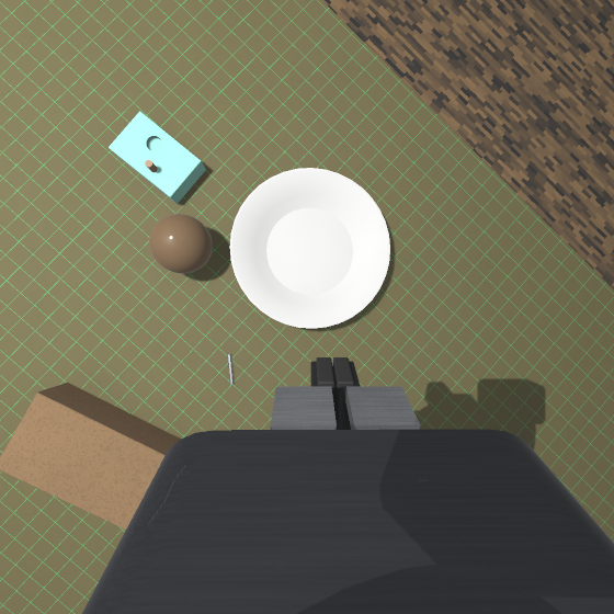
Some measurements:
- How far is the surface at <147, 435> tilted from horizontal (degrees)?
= 90
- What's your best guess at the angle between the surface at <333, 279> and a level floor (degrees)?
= 1
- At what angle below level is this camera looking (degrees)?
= 86
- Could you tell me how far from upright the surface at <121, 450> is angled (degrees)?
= 90
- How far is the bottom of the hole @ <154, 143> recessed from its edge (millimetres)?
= 6
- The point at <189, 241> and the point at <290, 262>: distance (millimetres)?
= 123
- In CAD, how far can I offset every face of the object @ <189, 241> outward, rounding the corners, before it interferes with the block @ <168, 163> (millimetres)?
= 28
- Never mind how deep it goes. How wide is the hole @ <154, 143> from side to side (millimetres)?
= 18
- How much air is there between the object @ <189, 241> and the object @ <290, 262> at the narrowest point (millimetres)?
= 20
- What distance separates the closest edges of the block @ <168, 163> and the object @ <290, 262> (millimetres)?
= 69
